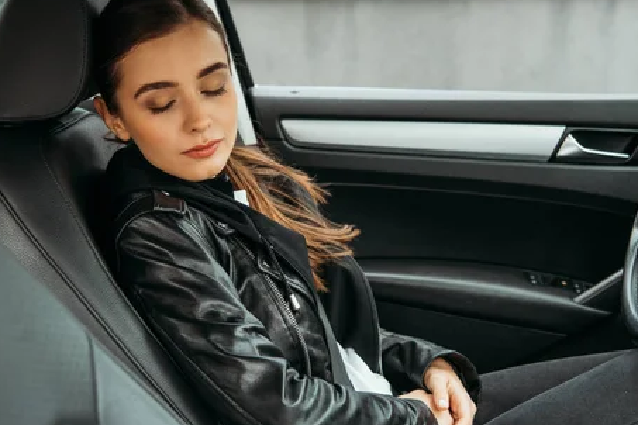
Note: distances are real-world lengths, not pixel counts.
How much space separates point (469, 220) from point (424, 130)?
0.76 ft

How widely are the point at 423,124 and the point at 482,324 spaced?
0.50 metres

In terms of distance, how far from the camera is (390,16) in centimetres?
592

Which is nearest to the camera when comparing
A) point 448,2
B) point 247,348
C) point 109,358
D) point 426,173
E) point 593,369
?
point 109,358

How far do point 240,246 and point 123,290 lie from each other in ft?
0.60

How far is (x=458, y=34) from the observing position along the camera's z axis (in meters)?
5.92

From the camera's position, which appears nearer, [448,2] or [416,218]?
[416,218]

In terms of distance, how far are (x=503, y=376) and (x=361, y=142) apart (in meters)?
0.81

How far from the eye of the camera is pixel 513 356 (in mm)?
2262

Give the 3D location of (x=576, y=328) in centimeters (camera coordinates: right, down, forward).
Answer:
(53, 24, 225)

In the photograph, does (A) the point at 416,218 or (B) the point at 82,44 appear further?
(A) the point at 416,218

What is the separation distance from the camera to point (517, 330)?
2259mm

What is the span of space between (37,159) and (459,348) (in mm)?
1128

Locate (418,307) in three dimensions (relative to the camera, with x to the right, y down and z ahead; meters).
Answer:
(0.21, 0.20, 2.31)

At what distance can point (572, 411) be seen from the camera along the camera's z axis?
162 cm

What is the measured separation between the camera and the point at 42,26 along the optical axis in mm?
1405

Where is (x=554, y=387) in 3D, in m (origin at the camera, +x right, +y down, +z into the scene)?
(0.37, 0.28, 1.73)

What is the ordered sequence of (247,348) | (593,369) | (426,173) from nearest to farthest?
(247,348)
(593,369)
(426,173)

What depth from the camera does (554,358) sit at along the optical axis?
2.25m

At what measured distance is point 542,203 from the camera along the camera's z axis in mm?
2449

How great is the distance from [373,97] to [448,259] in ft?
1.36

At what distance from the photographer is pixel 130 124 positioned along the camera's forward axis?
151 centimetres
